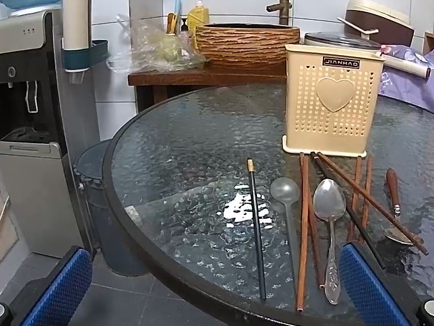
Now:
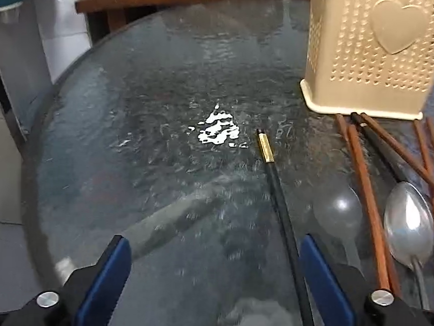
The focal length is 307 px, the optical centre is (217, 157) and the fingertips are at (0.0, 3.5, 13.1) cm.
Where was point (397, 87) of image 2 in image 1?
[341, 134]
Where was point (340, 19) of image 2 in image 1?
[297, 92]
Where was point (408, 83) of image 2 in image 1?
[349, 131]
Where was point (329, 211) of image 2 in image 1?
[277, 189]
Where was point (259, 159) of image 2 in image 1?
[246, 172]
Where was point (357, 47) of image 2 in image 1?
[310, 109]
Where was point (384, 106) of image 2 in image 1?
[335, 148]
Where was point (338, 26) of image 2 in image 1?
[296, 97]
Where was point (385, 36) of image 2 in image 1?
[327, 100]
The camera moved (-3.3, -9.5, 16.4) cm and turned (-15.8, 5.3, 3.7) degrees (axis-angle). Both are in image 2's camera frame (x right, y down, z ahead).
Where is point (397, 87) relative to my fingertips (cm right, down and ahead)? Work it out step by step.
Match in image 1: (341, 134)
Lens distortion: too large to triangulate
Depth ≈ 25.1 cm
Right of the camera ≈ 17.2 cm
Down from the camera ≈ -6.6 cm
From the fingertips = (right, down, depth) − fingertips = (17.2, -6.6, 25.1) − (0.0, 3.5, 13.1) = (17.2, -10.1, 12.0) cm
Between the fingers? no
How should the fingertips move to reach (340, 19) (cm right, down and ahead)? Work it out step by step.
Match in image 1: (297, 92)
Lens distortion: too large to triangulate
Depth ≈ 21.4 cm
Right of the camera ≈ 9.9 cm
Down from the camera ≈ -11.0 cm
From the fingertips = (right, down, depth) − fingertips = (9.9, -11.0, 21.4) − (0.0, 3.5, 13.1) = (9.9, -14.5, 8.3) cm
Between the fingers? no
